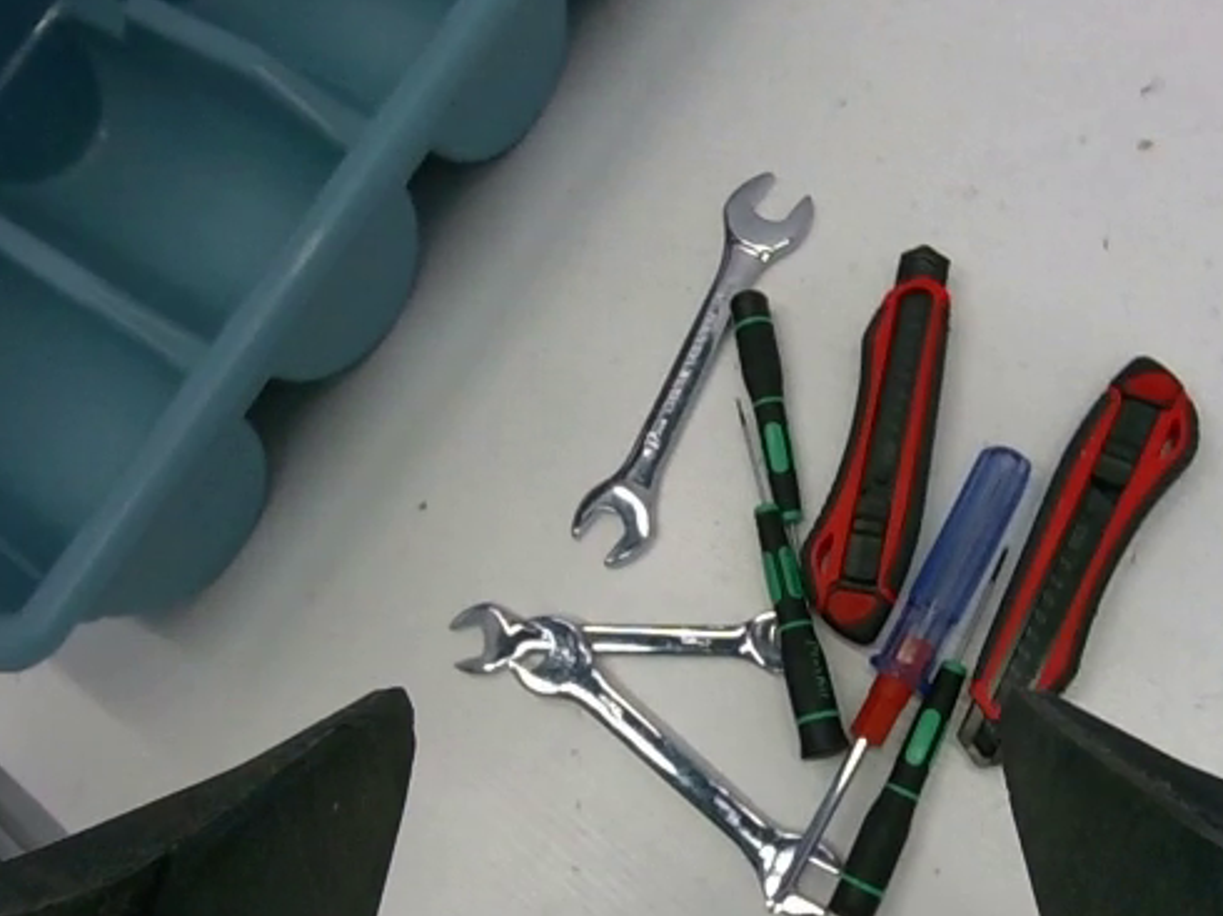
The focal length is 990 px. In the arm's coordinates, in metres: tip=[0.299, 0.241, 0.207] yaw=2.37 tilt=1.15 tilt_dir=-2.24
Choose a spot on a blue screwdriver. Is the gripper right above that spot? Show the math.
Blue screwdriver: at (947, 572)
Where the gripper would land: (852, 804)
Gap right in the picture ≈ 0.041 m
Gap up in the picture ≈ 0.080 m
Picture right, in the arm's axes = (cos(yaw), sin(yaw)) = (cos(2.37), sin(2.37)) = (-0.717, 0.697)
Picture up, in the arm's axes = (-sin(yaw), cos(yaw)) = (-0.697, -0.717)
Move = gap right × picture right + gap up × picture up = 0.041 × (-0.717, 0.697) + 0.080 × (-0.697, -0.717) = (-0.085, -0.029) m
Target = tip + move = (0.299, 0.241) + (-0.085, -0.029) = (0.214, 0.212) m
Distance to move = √((-0.085)² + (-0.029)²) = 0.090 m
Lined up (within 0.02 m)? 0.090 ≥ 0.02, so no
